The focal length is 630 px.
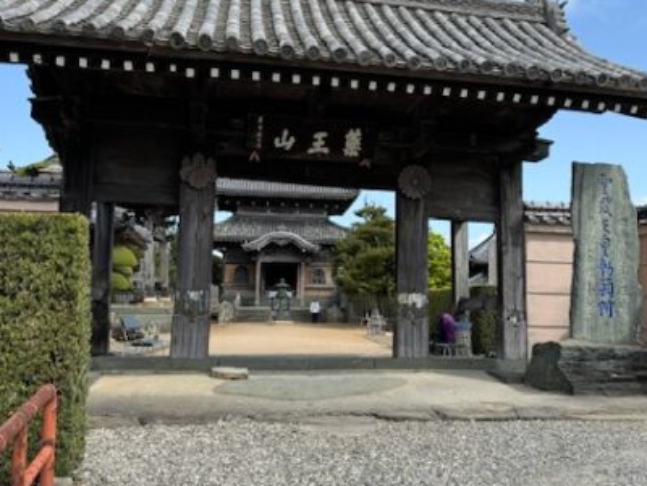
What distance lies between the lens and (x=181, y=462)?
4.60m

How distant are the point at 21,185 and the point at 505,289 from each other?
22.6 ft

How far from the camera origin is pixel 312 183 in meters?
8.79

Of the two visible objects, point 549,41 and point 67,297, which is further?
point 549,41

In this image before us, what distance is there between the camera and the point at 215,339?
19949 millimetres

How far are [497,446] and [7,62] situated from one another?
5736 millimetres

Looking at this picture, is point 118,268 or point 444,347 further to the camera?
point 118,268

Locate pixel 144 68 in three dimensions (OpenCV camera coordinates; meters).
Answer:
(-1.80, -1.76, 6.50)

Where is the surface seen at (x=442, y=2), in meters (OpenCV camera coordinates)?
(1.86, -3.76, 9.70)

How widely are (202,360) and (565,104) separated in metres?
5.38

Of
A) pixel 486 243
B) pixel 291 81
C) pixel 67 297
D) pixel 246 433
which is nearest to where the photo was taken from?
pixel 67 297

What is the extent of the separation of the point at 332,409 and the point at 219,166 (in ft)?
12.6

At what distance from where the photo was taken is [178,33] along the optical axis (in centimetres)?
608

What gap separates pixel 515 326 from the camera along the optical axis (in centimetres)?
845

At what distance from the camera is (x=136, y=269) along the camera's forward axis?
3326 centimetres

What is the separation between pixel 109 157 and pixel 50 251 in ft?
14.5

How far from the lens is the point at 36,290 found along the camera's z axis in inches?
147

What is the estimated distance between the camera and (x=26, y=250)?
374cm

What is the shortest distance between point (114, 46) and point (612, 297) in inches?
244

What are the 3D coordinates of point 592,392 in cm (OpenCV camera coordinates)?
(305, 170, 692)

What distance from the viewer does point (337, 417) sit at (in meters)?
5.74

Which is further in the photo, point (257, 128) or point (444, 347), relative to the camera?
point (444, 347)

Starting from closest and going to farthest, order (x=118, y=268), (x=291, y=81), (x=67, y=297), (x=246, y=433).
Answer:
(x=67, y=297) < (x=246, y=433) < (x=291, y=81) < (x=118, y=268)
